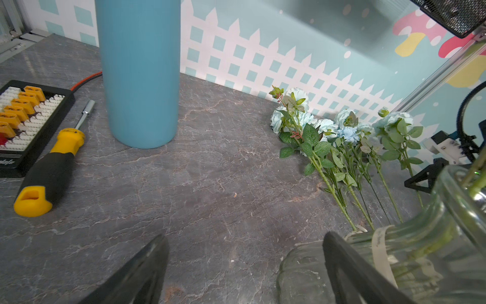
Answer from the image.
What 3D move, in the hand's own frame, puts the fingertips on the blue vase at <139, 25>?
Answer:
left 10.2 centimetres, up 11.2 centimetres, forward 13.3 centimetres
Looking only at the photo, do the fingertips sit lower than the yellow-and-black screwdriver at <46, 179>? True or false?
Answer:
true
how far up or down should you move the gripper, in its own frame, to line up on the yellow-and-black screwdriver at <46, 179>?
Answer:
down 2.0 centimetres
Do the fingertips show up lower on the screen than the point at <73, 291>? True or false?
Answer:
false
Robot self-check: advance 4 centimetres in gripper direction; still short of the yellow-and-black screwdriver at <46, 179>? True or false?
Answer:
true
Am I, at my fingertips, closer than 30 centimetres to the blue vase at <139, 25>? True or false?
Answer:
true
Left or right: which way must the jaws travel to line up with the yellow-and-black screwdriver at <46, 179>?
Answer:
left
